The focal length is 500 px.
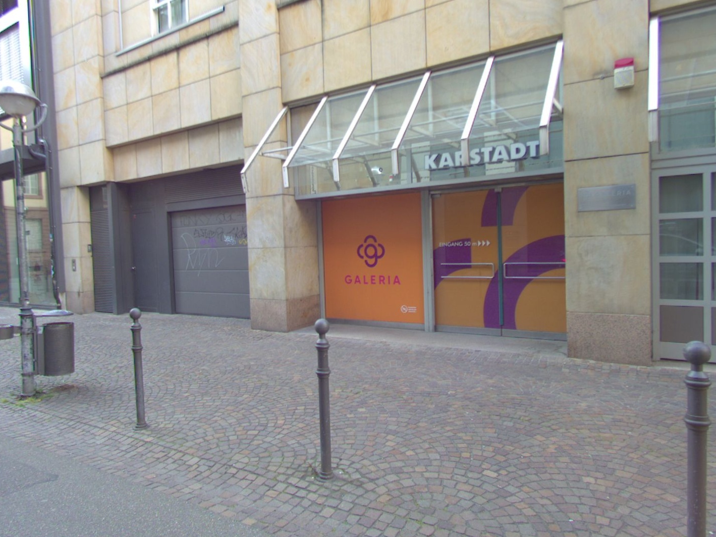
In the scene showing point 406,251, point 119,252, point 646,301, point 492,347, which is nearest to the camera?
point 646,301

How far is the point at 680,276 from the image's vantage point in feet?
20.7

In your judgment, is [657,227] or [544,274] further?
[544,274]

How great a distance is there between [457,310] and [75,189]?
9.48 meters

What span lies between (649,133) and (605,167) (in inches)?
20.8

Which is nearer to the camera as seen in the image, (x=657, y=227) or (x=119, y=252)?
(x=657, y=227)

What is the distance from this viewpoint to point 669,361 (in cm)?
622

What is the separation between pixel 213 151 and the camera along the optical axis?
31.4ft

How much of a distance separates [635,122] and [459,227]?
110 inches

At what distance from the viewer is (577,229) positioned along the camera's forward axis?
20.8 ft

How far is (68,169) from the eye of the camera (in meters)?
11.7

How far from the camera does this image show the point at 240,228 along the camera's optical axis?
10072mm

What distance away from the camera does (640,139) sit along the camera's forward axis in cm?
598

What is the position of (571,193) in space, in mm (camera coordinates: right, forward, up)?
(2674, 6659, 920)

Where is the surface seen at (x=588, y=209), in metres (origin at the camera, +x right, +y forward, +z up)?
(2.69, 6.26, 0.68)

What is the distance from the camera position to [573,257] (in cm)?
639

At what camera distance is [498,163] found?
7.17 meters

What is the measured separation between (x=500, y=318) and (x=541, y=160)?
7.81ft

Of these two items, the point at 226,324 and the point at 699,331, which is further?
the point at 226,324

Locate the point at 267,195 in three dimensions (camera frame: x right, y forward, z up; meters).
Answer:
(-1.59, 8.66, 1.24)

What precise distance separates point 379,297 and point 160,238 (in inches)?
218

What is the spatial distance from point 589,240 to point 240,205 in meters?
6.38

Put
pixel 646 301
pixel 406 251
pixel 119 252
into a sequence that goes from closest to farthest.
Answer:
pixel 646 301 → pixel 406 251 → pixel 119 252
